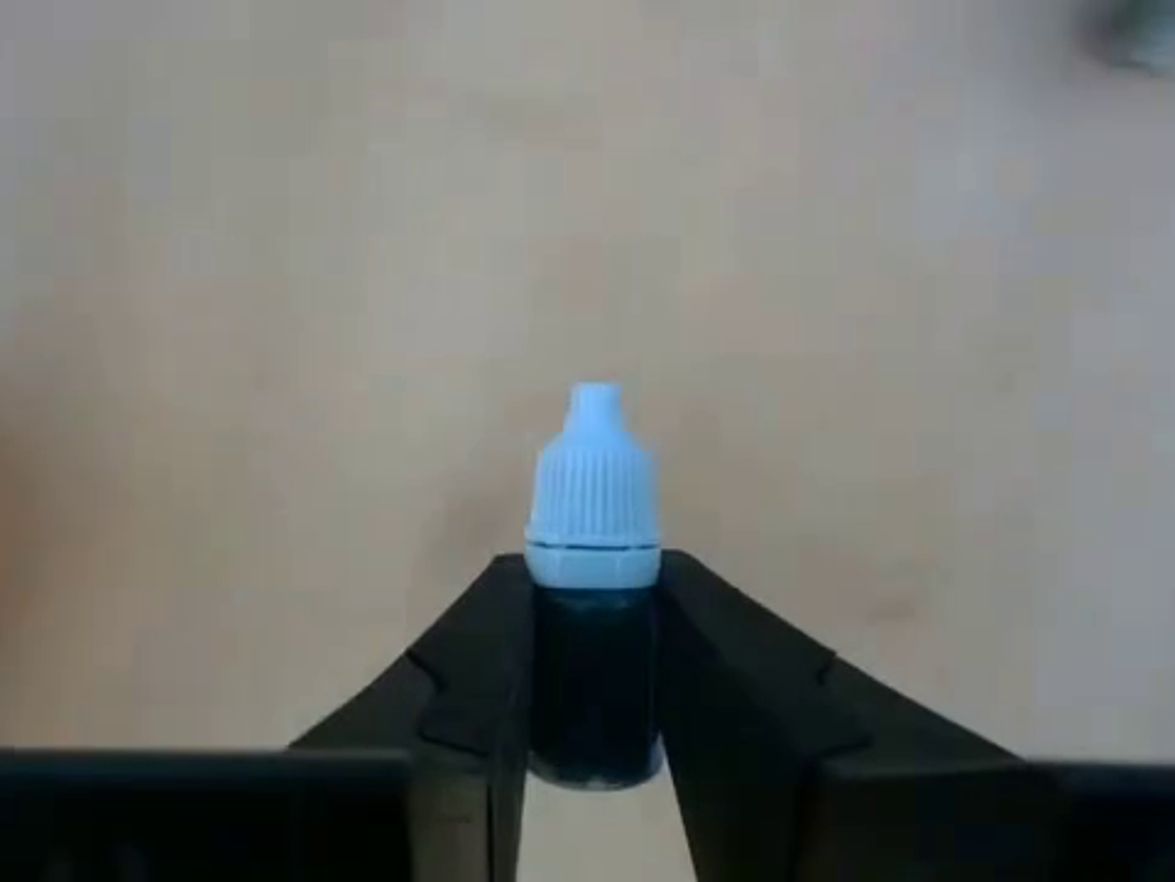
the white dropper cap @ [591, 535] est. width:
1.5 centimeters.
